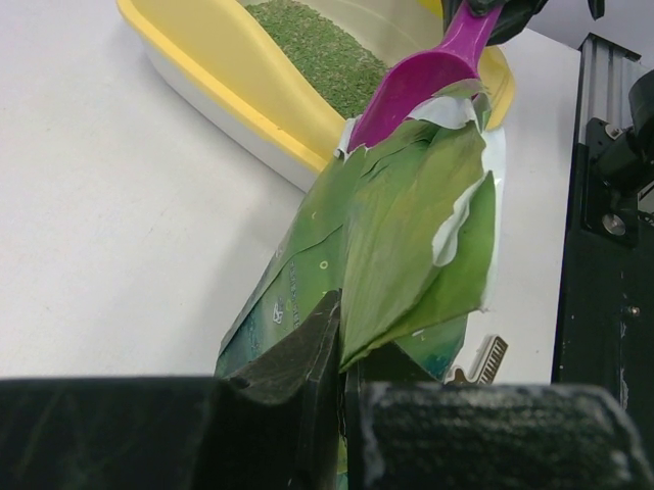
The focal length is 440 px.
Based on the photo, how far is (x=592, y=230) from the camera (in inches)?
18.94

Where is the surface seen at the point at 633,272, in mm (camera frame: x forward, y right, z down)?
(465, 342, 30)

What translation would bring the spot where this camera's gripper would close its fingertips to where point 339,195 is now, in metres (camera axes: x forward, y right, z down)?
(0.048, -0.002, -0.040)

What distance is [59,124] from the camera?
1.430 ft

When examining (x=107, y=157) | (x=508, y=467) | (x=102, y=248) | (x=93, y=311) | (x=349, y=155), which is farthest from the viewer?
(x=107, y=157)

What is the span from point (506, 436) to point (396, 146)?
0.130 metres

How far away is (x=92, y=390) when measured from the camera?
35 mm

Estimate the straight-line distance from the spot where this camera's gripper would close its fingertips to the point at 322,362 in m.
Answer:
0.064

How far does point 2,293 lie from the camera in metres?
0.354

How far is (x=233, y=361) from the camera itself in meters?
0.265

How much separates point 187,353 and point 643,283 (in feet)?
1.548

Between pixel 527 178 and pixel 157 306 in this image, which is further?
pixel 527 178

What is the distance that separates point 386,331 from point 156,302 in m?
0.318

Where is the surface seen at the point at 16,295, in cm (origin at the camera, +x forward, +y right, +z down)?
(35.4, -23.5, 3.9)

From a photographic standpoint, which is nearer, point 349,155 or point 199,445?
point 199,445

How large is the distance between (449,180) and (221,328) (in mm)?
303

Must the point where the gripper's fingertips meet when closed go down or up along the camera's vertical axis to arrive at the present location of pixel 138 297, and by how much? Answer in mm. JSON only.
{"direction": "down", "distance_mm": 24}

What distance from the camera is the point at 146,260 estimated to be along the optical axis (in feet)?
1.262

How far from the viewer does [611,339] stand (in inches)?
16.48

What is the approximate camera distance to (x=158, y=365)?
345 millimetres

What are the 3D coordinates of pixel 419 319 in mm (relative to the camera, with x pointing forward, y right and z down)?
(87, 18, 15)

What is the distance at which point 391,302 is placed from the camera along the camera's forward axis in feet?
0.297

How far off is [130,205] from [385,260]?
1.182 feet

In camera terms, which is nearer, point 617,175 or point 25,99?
point 25,99

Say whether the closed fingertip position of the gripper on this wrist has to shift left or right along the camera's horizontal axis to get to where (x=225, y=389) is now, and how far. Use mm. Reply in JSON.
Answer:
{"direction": "left", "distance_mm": 16}

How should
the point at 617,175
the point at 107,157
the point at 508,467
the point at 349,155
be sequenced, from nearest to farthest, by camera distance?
the point at 508,467 → the point at 349,155 → the point at 107,157 → the point at 617,175

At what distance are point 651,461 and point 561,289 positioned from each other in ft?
0.564
